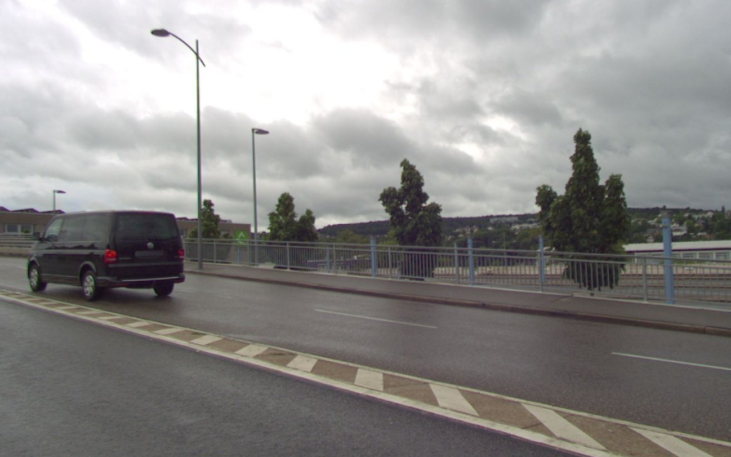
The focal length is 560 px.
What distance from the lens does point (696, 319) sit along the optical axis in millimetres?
9954

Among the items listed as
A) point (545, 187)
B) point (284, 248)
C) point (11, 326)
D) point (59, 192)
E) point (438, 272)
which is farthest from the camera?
point (59, 192)

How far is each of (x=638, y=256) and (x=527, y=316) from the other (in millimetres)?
3367

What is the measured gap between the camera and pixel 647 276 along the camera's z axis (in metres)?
12.1

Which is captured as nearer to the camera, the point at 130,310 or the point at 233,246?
the point at 130,310

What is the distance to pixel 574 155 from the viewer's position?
14149mm

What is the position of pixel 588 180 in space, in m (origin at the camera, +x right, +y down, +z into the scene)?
(5.58, -1.17, 13.80)

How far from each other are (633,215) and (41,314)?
42.4 feet

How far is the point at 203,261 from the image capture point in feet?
40.6

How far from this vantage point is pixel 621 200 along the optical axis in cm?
1370

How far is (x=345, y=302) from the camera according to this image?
12.9 metres

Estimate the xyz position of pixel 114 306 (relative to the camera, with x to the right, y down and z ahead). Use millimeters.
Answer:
(-5072, 1526, 11638)

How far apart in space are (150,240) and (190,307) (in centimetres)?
153

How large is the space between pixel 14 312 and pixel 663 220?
23.8 metres

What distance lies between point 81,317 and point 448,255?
30.4 feet

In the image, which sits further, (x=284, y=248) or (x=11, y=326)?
(x=284, y=248)

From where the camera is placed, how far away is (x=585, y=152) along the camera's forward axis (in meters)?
14.1

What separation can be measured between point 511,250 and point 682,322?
16.2ft

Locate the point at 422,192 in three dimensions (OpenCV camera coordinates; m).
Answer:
(1.85, -1.13, 17.93)

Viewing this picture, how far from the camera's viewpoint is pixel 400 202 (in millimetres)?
18328

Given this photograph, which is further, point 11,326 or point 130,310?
point 130,310

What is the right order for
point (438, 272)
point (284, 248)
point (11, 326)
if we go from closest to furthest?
point (11, 326)
point (438, 272)
point (284, 248)

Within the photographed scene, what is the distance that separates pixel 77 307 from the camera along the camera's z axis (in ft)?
37.0
